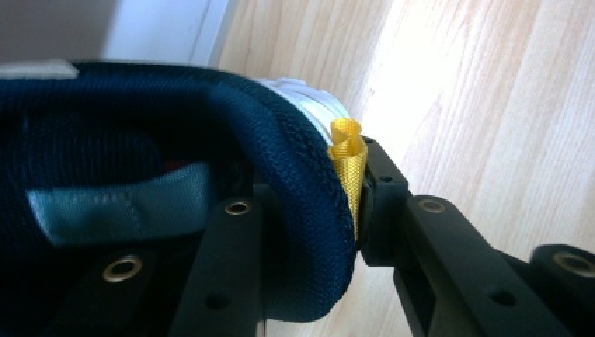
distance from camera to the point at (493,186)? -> Roughly 17.6cm
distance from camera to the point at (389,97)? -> Roughly 17.6cm
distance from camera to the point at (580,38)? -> Roughly 17.7cm
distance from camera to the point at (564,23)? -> Roughly 17.7cm
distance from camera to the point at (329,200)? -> Roughly 7.6cm
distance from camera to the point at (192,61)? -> Roughly 16.8cm
